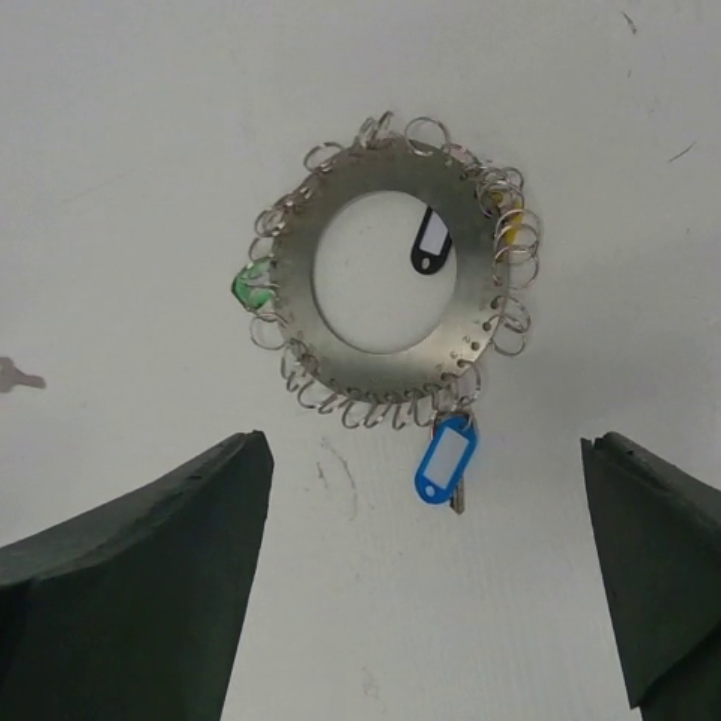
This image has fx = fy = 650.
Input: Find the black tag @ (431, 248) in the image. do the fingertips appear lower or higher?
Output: lower
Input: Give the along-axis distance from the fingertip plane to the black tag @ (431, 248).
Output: 182 millimetres
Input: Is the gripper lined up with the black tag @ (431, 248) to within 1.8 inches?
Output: no
